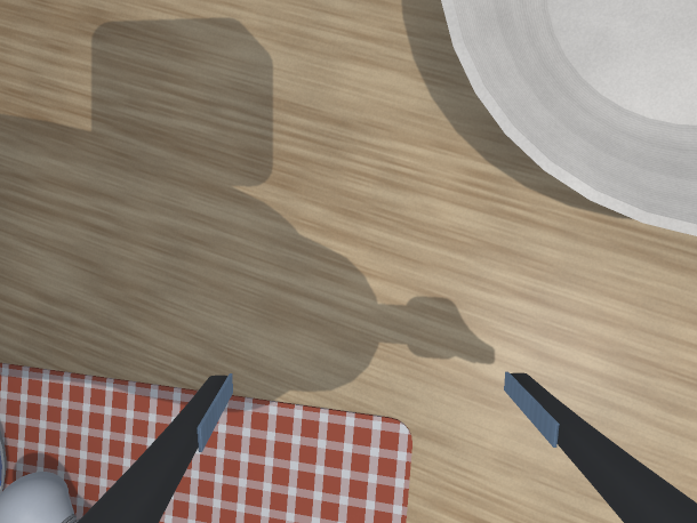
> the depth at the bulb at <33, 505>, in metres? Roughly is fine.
0.13
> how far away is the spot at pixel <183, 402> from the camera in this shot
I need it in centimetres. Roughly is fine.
14
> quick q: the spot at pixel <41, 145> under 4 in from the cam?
No.
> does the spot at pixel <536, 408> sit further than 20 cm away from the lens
No.
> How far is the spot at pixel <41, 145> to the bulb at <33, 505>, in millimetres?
135
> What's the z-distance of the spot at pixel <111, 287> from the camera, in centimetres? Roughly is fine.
15
